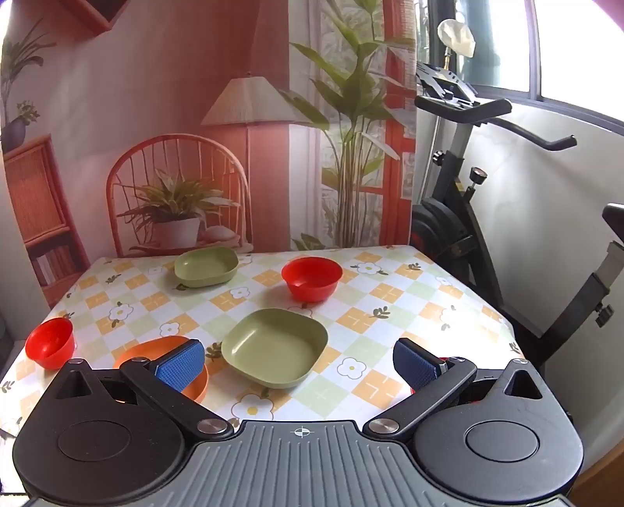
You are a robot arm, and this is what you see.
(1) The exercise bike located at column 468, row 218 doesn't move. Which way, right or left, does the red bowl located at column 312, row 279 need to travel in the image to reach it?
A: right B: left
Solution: A: right
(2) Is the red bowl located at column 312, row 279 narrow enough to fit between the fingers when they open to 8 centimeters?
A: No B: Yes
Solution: A: No
